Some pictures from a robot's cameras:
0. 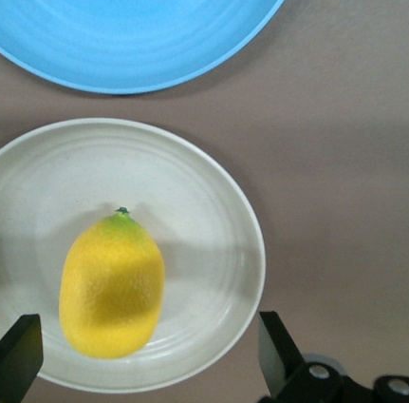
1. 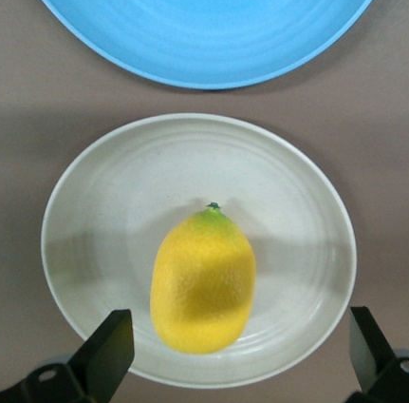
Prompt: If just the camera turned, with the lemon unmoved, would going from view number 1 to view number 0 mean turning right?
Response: Yes.

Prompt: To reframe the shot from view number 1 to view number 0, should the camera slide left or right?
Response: Right.

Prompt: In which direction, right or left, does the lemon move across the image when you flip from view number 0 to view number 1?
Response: Right.

